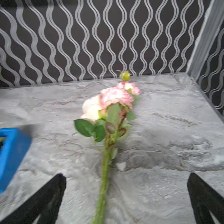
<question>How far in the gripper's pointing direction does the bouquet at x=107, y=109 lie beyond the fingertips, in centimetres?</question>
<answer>19.8 centimetres</answer>
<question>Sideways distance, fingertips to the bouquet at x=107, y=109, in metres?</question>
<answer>left by 0.046 metres</answer>
